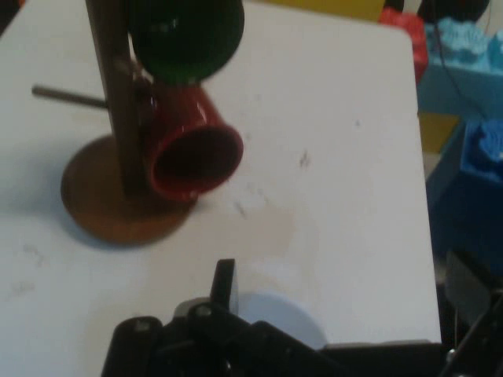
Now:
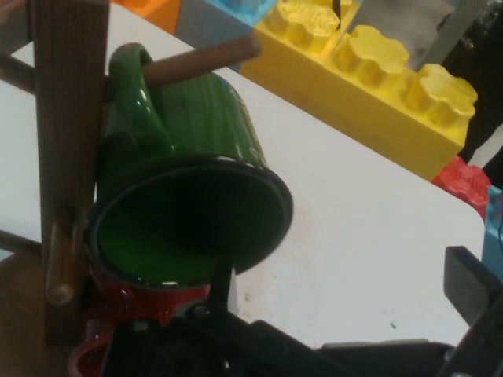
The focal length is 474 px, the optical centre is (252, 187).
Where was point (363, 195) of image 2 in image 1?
[310, 49]
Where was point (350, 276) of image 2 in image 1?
[317, 104]
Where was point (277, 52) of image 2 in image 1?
out of view
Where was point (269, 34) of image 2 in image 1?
out of view
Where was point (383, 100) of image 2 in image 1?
out of view
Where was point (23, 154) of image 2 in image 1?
hidden
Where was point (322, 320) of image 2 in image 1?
[306, 136]
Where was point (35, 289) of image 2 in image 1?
[103, 168]
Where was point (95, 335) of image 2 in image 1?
[158, 147]
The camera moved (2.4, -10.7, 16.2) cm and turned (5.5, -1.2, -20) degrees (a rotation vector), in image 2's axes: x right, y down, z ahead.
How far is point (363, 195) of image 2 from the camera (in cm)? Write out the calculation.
Same point in image 1: (310, 49)
Lens distortion: small
Corrected for the turn = (310, 49) rotated by (-5.5, 1.2, 20) degrees = (354, 125)
Disparity in y = 125 - 195 = -70 px
Pixels from centre = 125 - 187 = -62 px
Depth = (focal length * move down - pixels from centre * move ahead) / disparity = (474 * (-10.7) - (-62) * 16.2) / (-70) = (-5071.8 - (-1004.4)) / (-70) = -4067.4 / (-70) = 58.1 cm
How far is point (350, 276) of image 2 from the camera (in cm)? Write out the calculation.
Same point in image 1: (317, 104)
Lens distortion: small
Corrected for the turn = (317, 104) rotated by (-5.5, 1.2, 20) degrees = (343, 178)
Disparity in y = 178 - 276 = -98 px
Pixels from centre = 178 - 187 = -9 px
Depth = (focal length * move down - pixels from centre * move ahead) / disparity = (474 * (-10.7) - (-9) * 16.2) / (-98) = (-5071.8 - (-145.8)) / (-98) = -4926 / (-98) = 50.3 cm
